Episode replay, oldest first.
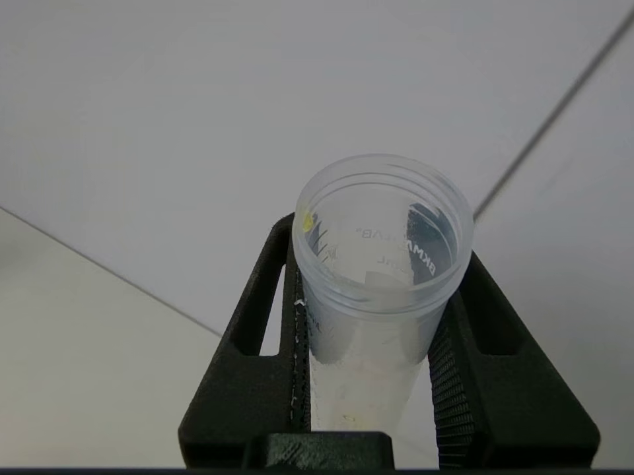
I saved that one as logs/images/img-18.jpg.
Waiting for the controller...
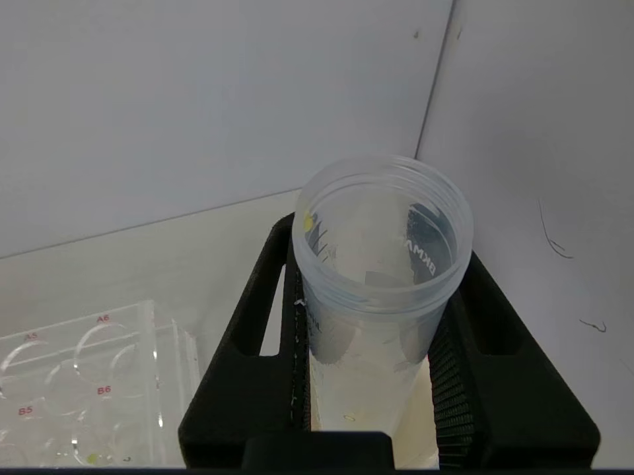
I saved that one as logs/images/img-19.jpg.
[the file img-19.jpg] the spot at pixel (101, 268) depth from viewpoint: 31.4 centimeters.
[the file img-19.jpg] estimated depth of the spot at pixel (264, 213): 33.0 centimeters.
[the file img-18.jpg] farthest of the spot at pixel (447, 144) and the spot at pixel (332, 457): The spot at pixel (447, 144).
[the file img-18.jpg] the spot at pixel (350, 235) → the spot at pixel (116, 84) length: 22.2 centimeters.
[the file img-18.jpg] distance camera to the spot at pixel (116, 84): 29.4 centimeters.
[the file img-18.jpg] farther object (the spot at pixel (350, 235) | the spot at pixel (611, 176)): The spot at pixel (611, 176).
